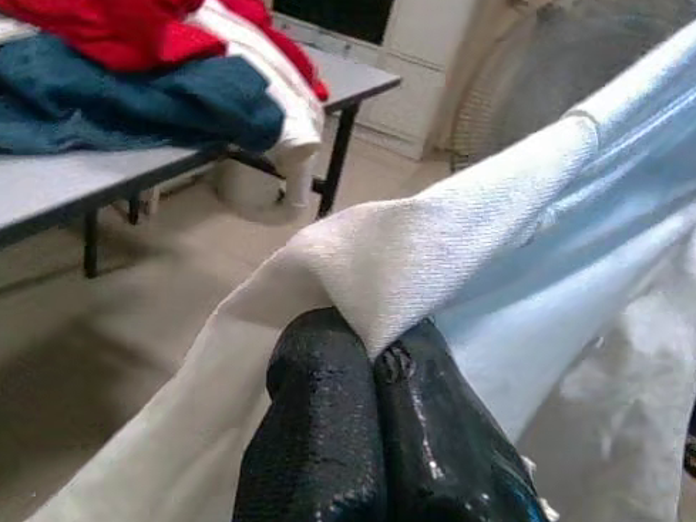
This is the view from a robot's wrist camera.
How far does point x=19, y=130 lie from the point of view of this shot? Approx. 16.7 in
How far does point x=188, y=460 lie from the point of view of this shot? Approx. 4.5 in
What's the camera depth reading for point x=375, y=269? Approx. 3.2 in
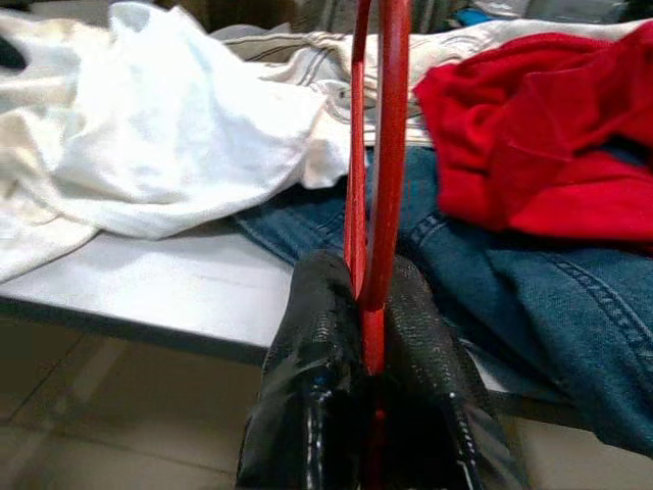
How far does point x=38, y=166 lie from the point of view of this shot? Approx. 9.8 in
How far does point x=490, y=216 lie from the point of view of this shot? Approx. 8.0 in
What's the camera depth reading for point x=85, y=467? Approx. 33.1 in
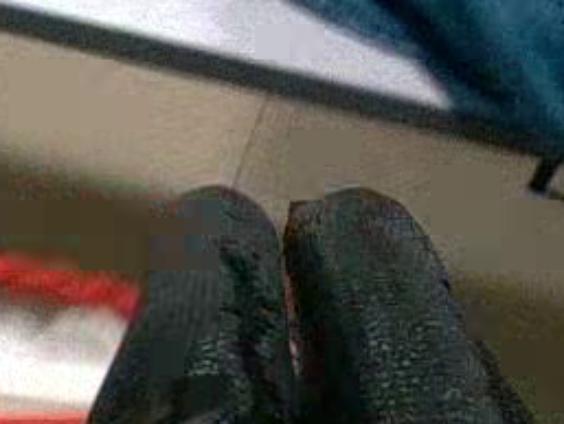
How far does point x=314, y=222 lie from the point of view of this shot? Approx. 3.3 in
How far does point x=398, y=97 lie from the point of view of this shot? Approx. 13.8 in
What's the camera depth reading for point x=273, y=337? Approx. 2.7 in
